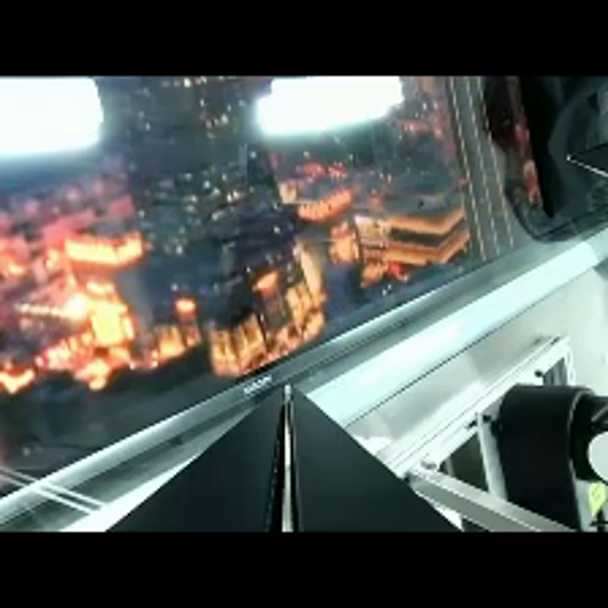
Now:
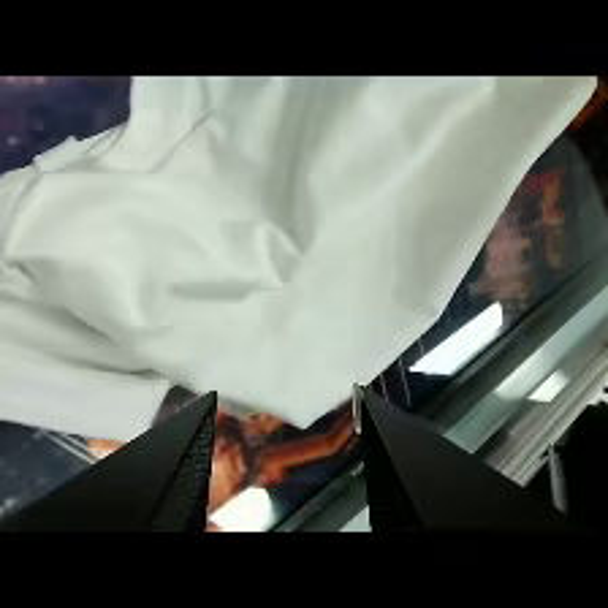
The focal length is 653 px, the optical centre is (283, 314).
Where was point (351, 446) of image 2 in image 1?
hidden
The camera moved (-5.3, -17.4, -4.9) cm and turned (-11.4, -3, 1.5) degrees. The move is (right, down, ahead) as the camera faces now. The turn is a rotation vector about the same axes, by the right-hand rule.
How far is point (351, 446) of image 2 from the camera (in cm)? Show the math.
In image 1: hidden, so can't triangulate
Depth by eye ~ 49.6 cm
